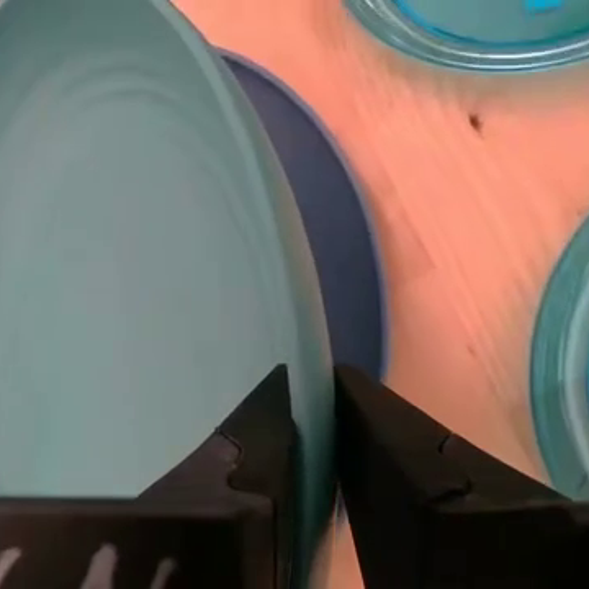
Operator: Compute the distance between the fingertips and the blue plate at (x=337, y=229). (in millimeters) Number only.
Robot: 94
